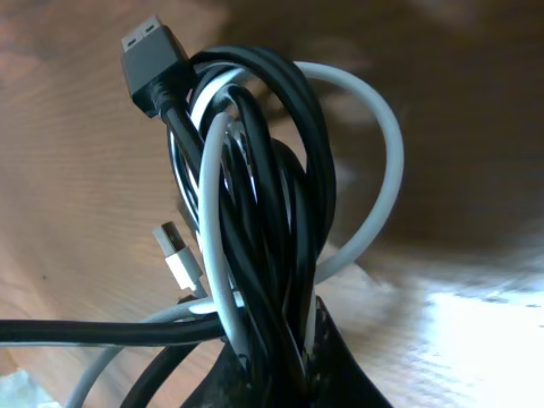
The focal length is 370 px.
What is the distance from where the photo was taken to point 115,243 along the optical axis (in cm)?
20.8

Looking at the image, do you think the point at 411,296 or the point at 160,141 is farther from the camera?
the point at 160,141

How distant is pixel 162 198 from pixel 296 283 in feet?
0.321

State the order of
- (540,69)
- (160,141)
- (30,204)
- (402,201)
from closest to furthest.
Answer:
(540,69) → (402,201) → (160,141) → (30,204)

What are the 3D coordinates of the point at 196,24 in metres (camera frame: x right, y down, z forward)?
(-0.022, -0.054, 0.109)

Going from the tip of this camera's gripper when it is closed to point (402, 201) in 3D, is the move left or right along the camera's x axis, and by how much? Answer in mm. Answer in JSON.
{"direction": "right", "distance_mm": 32}

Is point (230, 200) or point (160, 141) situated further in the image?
point (160, 141)

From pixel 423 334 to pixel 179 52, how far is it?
0.098m

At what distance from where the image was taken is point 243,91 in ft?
0.268

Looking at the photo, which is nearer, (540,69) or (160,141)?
(540,69)

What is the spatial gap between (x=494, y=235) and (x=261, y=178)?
53mm

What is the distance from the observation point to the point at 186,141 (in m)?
0.079

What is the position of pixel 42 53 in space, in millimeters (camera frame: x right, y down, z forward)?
(-109, -71, 174)

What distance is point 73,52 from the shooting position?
157 millimetres

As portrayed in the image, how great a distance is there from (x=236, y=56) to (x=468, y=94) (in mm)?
50

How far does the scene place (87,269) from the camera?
25.4cm

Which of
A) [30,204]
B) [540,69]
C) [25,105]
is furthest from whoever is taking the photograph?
[30,204]

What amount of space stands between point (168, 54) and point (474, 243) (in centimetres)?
8.2

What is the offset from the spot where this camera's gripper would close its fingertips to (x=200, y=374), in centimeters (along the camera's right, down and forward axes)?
(-4.2, 6.4, 11.8)

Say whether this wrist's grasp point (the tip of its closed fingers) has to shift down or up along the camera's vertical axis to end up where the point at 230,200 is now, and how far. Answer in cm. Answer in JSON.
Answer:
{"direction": "up", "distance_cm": 3.5}

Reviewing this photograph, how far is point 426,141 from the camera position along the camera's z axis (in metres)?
0.081

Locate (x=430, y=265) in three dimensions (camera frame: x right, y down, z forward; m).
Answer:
(0.040, 0.016, 0.093)

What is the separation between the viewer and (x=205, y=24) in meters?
0.107

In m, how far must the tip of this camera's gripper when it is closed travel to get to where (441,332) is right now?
0.045

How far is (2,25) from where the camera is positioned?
0.189 m

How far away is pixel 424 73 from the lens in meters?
0.076

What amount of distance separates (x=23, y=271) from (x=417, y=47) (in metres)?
0.431
